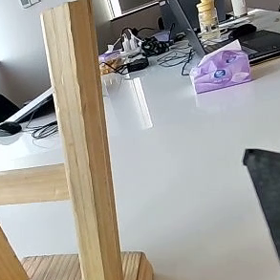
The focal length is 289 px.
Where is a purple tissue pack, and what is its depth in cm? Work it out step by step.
Position in the image: (221, 69)
Edges: (214, 51), (226, 87)
Size in pixels = √((226 − 214)² + (87 − 51)²) = 38 px
Physical size ≈ 8.4 cm
Depth = focal length × physical size / size in pixels = 289 × 8.4 / 38 = 63.9 cm
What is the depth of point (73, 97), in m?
0.156
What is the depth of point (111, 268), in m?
0.191
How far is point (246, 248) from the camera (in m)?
0.251
